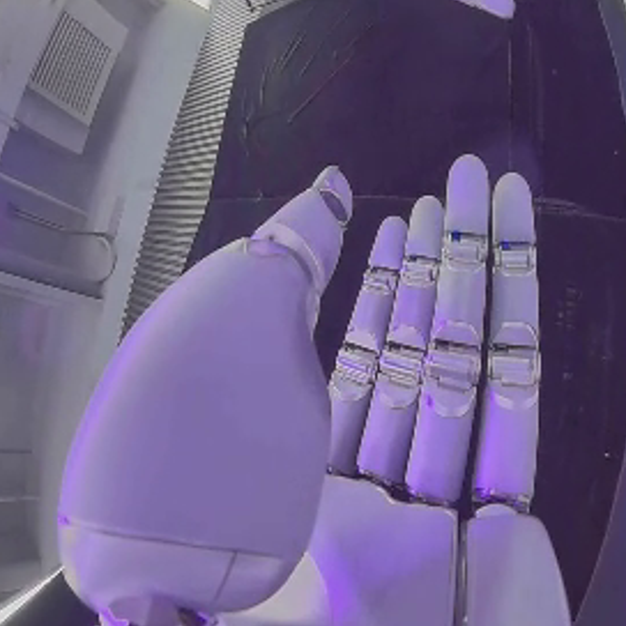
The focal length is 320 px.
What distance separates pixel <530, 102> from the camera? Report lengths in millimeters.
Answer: 569 mm from the camera.
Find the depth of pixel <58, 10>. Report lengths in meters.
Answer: The depth is 1.120 m.
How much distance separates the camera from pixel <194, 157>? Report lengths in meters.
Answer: Depth: 1.252 m.
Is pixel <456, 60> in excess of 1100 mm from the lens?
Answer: no
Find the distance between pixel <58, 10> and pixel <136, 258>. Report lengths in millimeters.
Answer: Roughly 1435 mm in a straight line.
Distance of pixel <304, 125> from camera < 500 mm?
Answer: no
